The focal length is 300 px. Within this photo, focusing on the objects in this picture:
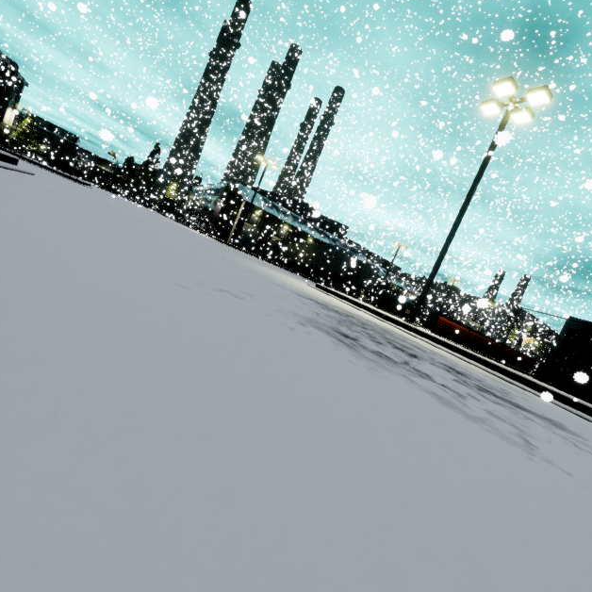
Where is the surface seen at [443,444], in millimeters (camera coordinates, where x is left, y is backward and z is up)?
(-650, -1326, -654)

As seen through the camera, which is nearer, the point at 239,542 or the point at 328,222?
the point at 239,542

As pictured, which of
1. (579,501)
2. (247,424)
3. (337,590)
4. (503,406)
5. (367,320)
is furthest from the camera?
(367,320)

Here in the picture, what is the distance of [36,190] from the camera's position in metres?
4.71

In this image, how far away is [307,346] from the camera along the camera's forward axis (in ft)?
6.79

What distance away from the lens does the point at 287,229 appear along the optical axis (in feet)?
152

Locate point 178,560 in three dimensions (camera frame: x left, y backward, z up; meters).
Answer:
(0.17, -0.43, -0.38)

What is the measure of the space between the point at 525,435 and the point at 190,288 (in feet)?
8.98

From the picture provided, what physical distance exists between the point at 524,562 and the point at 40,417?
46.3 inches

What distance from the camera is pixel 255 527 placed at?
542 mm

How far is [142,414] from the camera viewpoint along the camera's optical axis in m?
0.69

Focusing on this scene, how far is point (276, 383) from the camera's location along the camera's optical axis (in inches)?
48.4

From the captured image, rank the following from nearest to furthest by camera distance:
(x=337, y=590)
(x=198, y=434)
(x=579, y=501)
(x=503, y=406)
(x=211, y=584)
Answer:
1. (x=211, y=584)
2. (x=337, y=590)
3. (x=198, y=434)
4. (x=579, y=501)
5. (x=503, y=406)

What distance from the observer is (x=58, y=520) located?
0.41 metres

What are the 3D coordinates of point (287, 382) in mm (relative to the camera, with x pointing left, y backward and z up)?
(38, -1291, -371)

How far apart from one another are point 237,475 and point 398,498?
18.2 inches

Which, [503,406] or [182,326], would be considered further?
[503,406]

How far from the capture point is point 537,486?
1.31m

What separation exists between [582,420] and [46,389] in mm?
7692

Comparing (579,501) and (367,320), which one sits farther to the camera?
(367,320)

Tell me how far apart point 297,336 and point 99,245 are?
5.82 ft

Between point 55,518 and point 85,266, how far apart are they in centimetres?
161

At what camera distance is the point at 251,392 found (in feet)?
3.42
